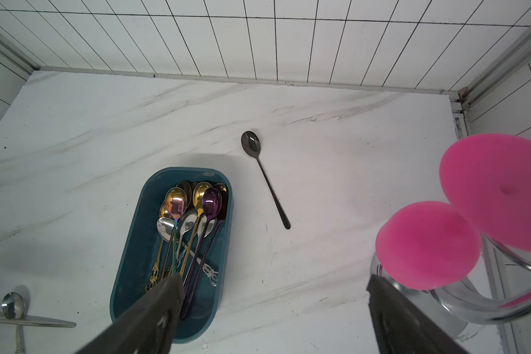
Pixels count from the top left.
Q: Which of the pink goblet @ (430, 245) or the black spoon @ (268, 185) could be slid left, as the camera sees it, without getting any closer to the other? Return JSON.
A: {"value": "the black spoon"}
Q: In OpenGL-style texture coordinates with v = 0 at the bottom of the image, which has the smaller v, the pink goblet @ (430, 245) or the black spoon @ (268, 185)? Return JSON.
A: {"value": "the pink goblet"}
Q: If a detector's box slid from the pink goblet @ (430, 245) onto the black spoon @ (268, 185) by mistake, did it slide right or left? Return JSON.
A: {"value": "left"}
